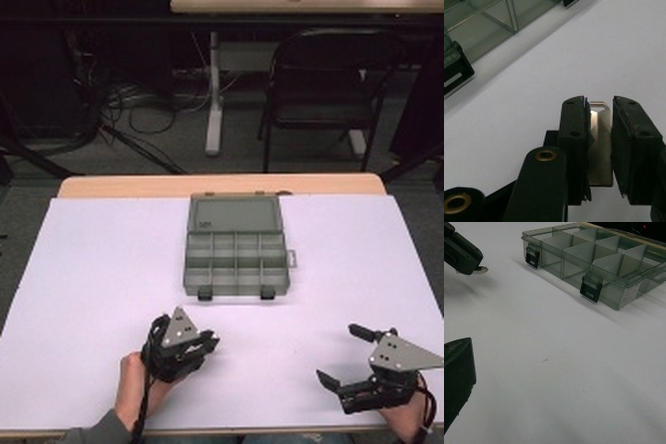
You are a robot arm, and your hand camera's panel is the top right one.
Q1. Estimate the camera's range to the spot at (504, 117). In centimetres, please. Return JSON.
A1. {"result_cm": 15.1}

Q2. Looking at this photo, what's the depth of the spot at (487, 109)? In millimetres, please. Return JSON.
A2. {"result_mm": 155}

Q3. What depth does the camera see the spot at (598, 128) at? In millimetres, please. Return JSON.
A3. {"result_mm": 98}

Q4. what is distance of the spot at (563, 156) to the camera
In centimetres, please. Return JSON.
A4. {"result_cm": 7.2}

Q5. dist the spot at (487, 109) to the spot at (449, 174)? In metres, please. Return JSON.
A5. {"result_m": 0.042}

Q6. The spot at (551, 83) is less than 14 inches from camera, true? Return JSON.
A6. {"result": true}

